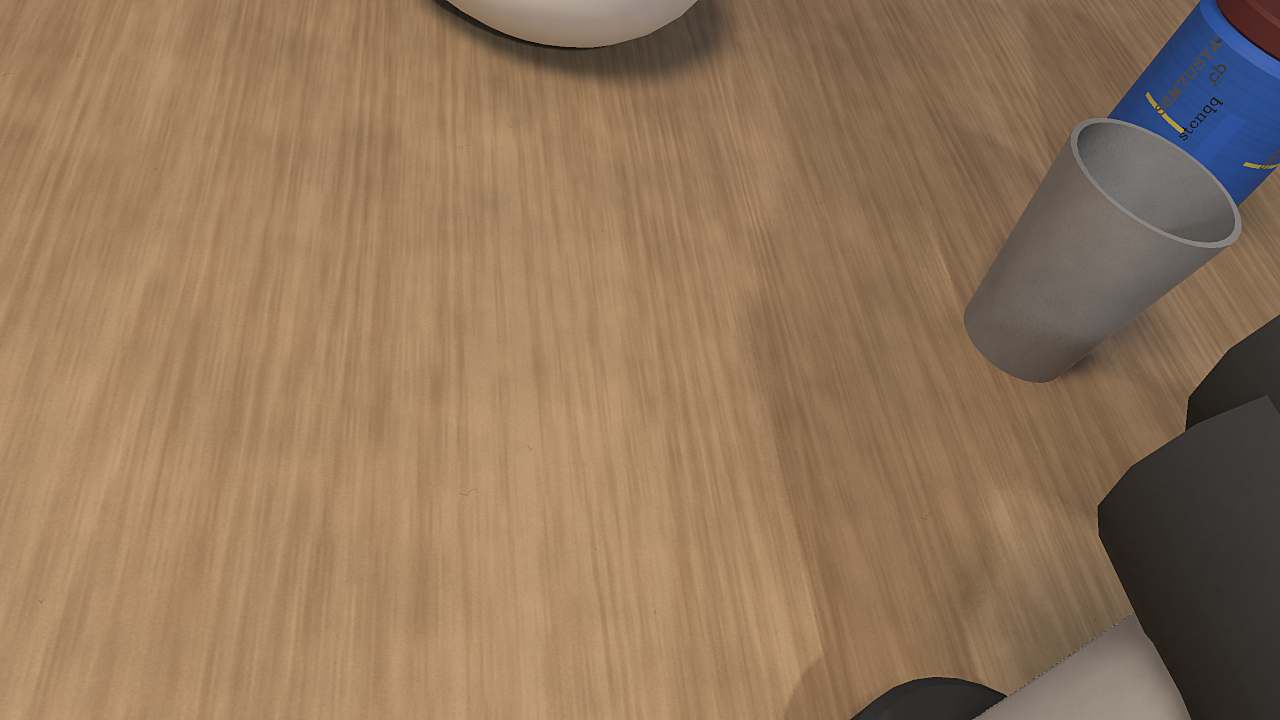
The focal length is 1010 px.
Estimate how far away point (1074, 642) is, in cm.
38.7
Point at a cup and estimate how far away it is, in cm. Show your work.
Position in the image: (1097, 248)
Opposite edges: (1038, 187), (1137, 315)
Size in pixels = √((1137 - 1038)² + (315 - 187)²) = 162 px
Real size ≈ 6.9 cm
Distance = focal length · real size / size in pixels = 1010 · 6.9 / 162 = 43.0 cm
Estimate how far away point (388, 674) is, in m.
0.302
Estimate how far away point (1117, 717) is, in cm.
21.6
